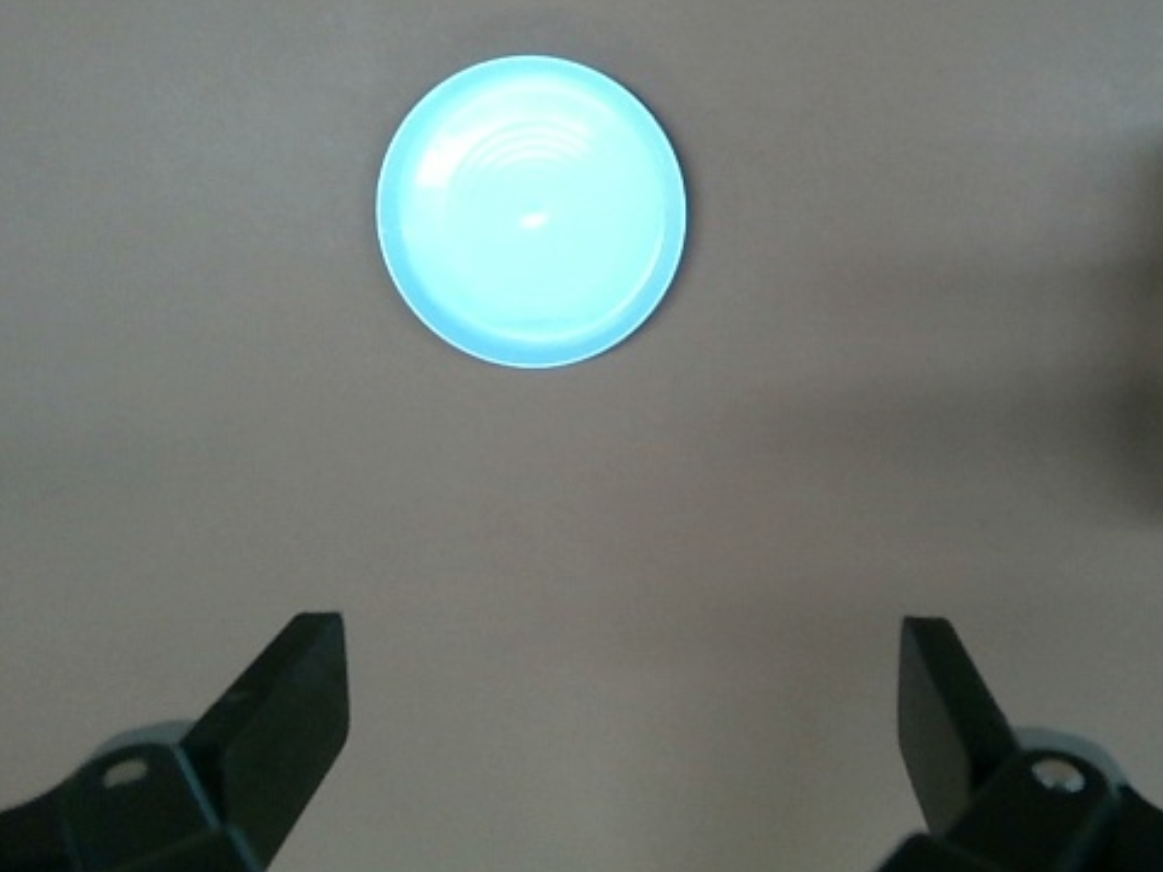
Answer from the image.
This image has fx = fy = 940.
30 cm wide hole, the light blue plate pass or not
Format: JSON

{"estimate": true}

For this image, determine the depth of the light blue plate. (Unit: centimeters) Format: JSON

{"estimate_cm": 56.9}

